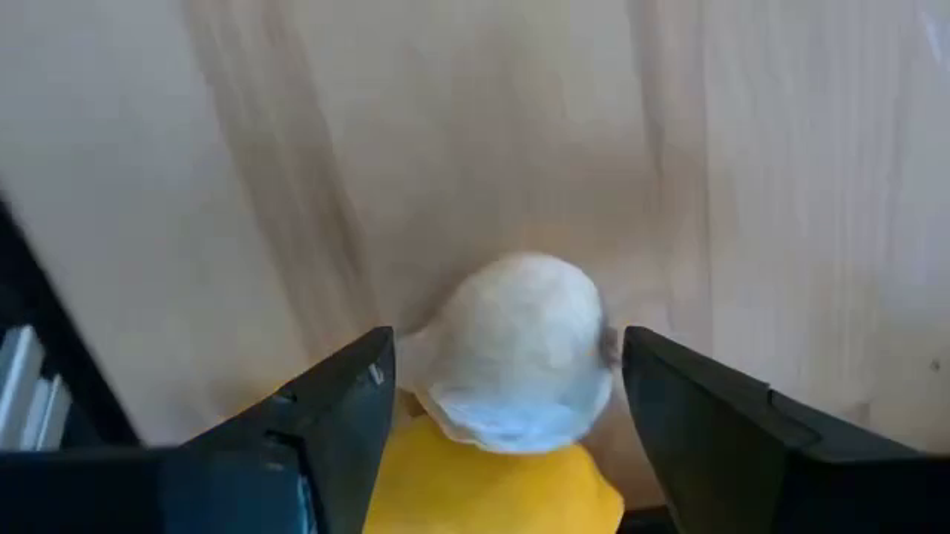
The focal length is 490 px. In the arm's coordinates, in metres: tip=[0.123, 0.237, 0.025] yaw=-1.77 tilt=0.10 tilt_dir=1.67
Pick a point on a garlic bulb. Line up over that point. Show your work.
Garlic bulb: pixel (523, 352)
Spot straight below the gripper: (522, 351)
Error right in the picture ≈ 0.000 m
Error up in the picture ≈ 0.004 m
Picture right, in the arm's axes = (cos(yaw), sin(yaw)) = (cos(-1.77), sin(-1.77)) = (-0.198, -0.980)
Picture up, in the arm's axes = (-sin(yaw), cos(yaw)) = (0.980, -0.198)
Move = error right × picture right + error up × picture up = 0.000 × (-0.198, -0.980) + 0.004 × (0.980, -0.198) = (0.004, -0.001) m
Target = tip + move = (0.123, 0.237) + (0.004, -0.001) = (0.127, 0.236) m
Distance to move = √(0.004² + (-0.001)²) = 0.004 m
Lined up already (within 0.02 m)? 0.004 < 0.02, so yes
